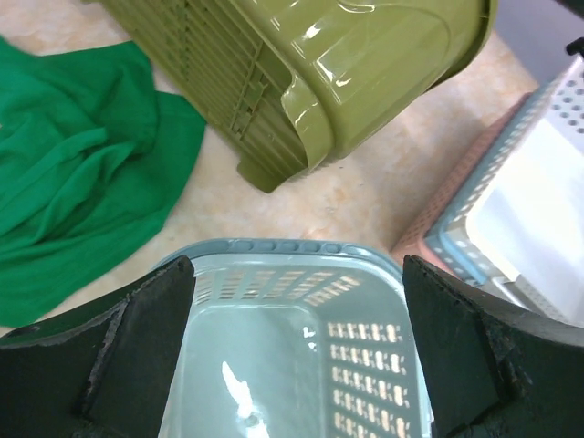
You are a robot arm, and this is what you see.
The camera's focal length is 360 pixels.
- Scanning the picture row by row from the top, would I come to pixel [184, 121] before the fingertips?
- Yes.
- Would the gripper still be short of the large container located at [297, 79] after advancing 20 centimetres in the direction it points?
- No.
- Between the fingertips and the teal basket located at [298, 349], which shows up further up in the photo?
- The fingertips.
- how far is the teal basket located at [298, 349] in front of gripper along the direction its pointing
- 62 millimetres.
